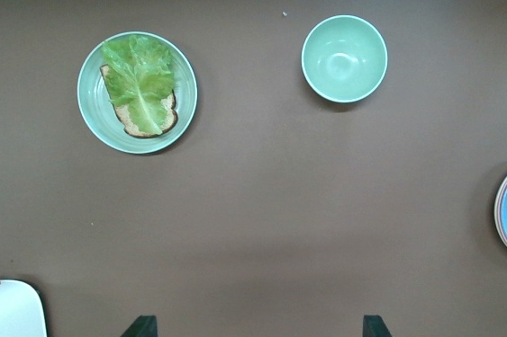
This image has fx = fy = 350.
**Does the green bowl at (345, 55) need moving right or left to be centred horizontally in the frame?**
left

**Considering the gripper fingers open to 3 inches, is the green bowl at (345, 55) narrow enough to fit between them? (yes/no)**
no

